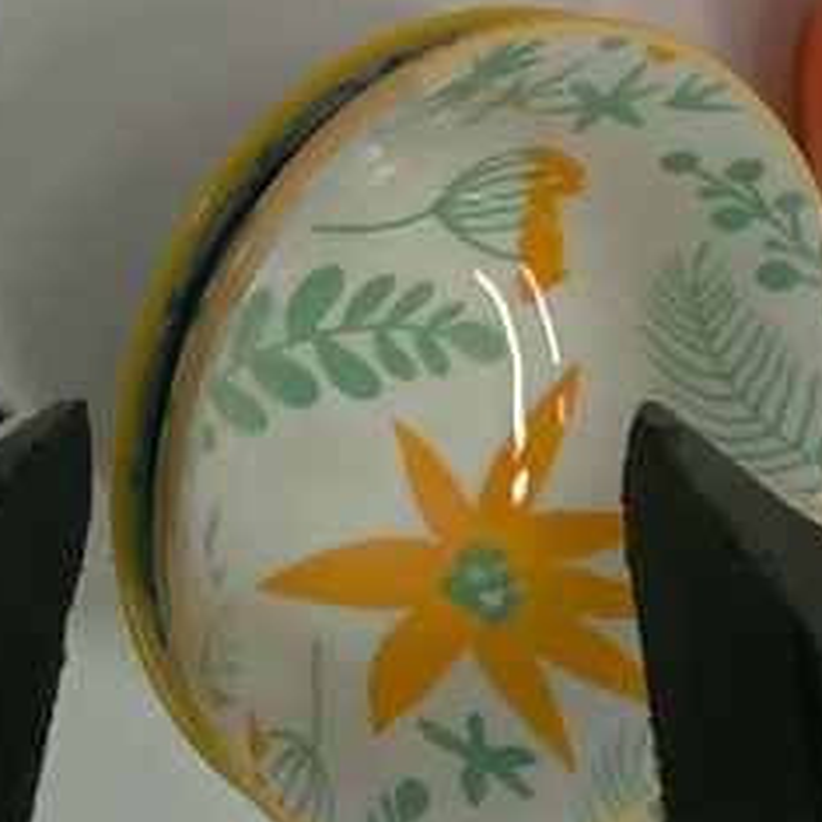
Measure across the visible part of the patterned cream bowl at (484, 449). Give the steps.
Real size ≈ 11.7 cm
Edge pixels: (264, 809), (716, 69)
Size in the image = √((716 − 264)² + (809 − 69)²) = 867 px
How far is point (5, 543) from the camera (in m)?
0.121
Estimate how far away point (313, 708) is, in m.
0.197
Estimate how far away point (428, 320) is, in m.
0.228
